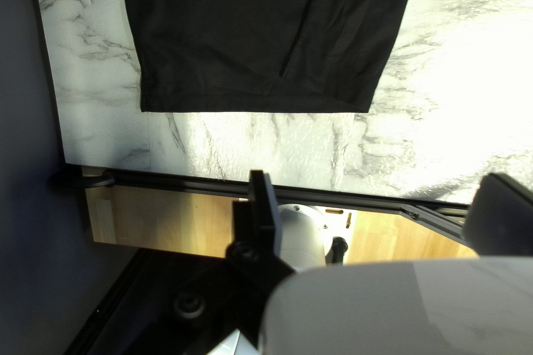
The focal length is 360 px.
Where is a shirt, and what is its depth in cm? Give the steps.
Pixel: (258, 59)
Edge pixels: (138, 56), (389, 56)
Span in the image = 389 - 138 = 251 px
Physical span: about 34.1 cm
Depth = focal length * physical span / span in the image = 360 * 34.1 / 251 = 48.9 cm
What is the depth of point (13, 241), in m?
0.54
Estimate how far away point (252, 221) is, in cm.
12.2
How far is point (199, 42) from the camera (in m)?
0.50
